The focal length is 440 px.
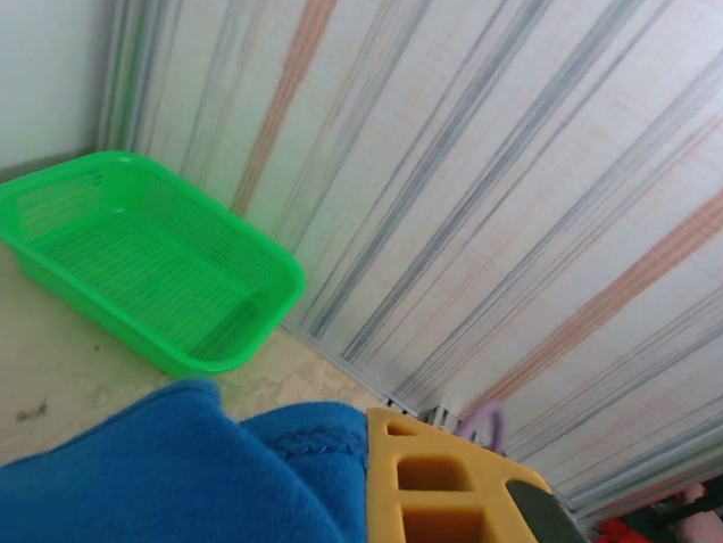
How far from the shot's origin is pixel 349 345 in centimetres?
79.0

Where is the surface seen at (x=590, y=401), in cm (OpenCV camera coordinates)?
(34.3, 19.4, 66.1)

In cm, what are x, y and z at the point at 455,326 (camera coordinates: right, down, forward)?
(14.6, 8.4, 69.0)

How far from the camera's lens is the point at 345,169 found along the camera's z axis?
64.0 centimetres

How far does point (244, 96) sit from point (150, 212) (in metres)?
0.257

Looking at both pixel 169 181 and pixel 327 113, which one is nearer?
pixel 327 113

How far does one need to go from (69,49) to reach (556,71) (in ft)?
2.293

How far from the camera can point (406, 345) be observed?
743 millimetres

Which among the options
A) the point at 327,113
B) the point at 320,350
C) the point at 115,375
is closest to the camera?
the point at 115,375

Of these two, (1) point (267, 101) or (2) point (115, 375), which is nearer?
(2) point (115, 375)

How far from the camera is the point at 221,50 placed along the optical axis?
62.7cm

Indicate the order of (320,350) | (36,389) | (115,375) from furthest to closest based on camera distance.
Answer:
(320,350) > (115,375) > (36,389)

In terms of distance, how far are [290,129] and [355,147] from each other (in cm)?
10.3

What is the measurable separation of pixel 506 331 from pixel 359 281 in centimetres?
23.8

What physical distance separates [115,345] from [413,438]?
1.963 feet

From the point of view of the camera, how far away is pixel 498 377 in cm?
70.4

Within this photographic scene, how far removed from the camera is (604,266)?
1.858 ft

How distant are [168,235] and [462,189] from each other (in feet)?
1.573

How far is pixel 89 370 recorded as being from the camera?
21.07 inches

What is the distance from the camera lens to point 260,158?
0.684m

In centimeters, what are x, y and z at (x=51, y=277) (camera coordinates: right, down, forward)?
(-37.1, 0.7, 52.3)

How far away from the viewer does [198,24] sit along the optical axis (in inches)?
24.46
